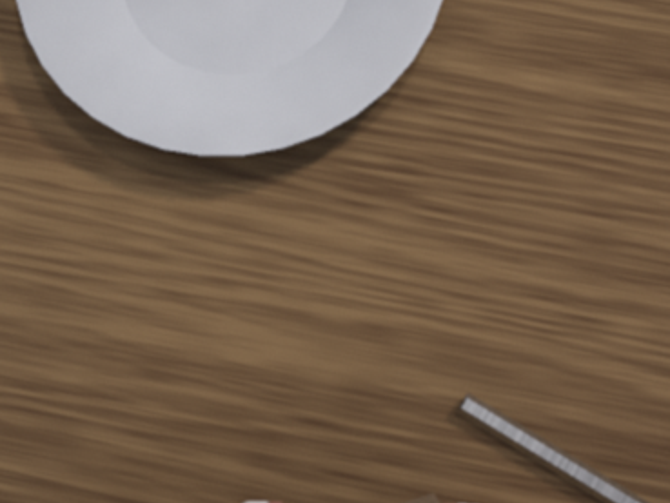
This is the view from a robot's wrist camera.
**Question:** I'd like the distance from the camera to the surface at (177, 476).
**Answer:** 24.0 centimeters.

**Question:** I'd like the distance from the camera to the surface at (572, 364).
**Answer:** 23.9 centimeters.

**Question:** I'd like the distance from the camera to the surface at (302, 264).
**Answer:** 24.9 centimeters.

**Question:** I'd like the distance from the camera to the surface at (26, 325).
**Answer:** 25.0 centimeters.

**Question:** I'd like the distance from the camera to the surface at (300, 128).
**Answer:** 24.0 centimeters.

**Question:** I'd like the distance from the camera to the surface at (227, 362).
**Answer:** 24.5 centimeters.

